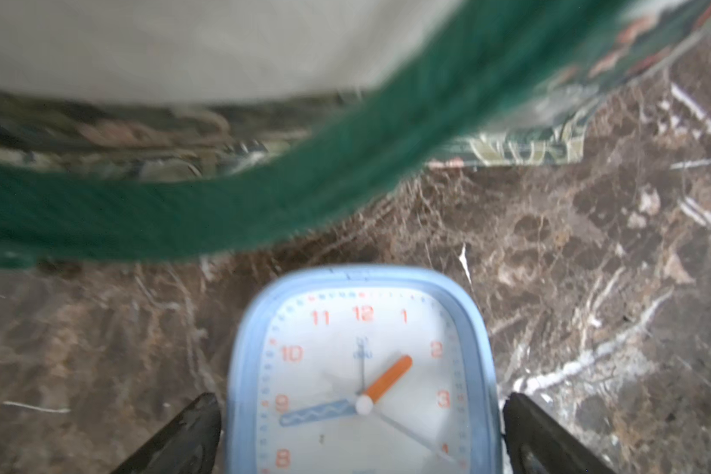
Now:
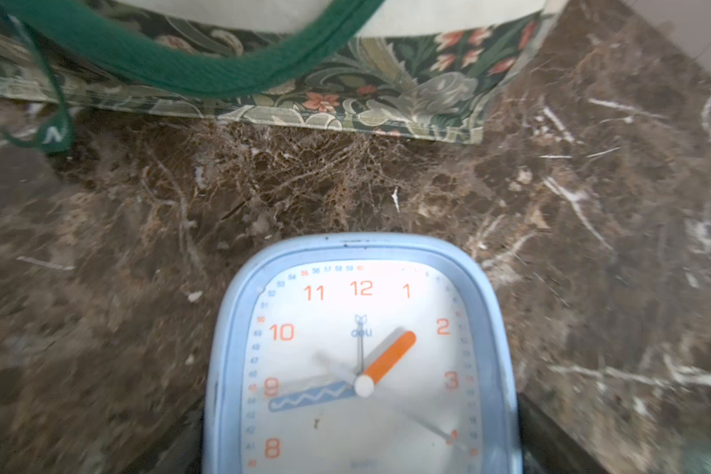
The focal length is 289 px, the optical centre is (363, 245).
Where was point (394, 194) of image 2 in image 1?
[462, 255]
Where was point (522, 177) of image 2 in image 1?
[645, 204]
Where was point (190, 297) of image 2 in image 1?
hidden
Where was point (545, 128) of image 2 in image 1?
[675, 120]
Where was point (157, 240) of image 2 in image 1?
[162, 360]
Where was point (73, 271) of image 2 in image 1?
[68, 415]
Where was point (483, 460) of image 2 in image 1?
moved
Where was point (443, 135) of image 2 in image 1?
[525, 155]
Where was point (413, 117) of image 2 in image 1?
[481, 134]
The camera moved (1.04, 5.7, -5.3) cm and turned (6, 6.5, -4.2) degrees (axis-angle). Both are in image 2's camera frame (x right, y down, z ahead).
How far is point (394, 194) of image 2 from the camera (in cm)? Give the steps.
Match in image 1: (462, 255)
Lens distortion: small
Without the rotation = (462, 255) rotated by (-6, -6.5, 4.2) degrees = (425, 291)
Disparity in y = 291 - 194 = 97 px
Pixels from centre = 291 - 245 = 46 px
Depth = (focal length * move down - pixels from centre * move ahead) / disparity = (289 * 5.7 - 46 * (-5.3)) / 97 = (1647.3 - (-243.8)) / 97 = 1891.1 / 97 = 19.5 cm
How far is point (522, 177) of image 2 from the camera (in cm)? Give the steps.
Match in image 1: (645, 204)
Lens distortion: small
Without the rotation = (645, 204) rotated by (-6, -6.5, 4.2) degrees = (587, 254)
Disparity in y = 254 - 177 = 77 px
Pixels from centre = 254 - 245 = 9 px
Depth = (focal length * move down - pixels from centre * move ahead) / disparity = (289 * 5.7 - 9 * (-5.3)) / 77 = (1647.3 - (-47.7)) / 77 = 1695 / 77 = 22.0 cm
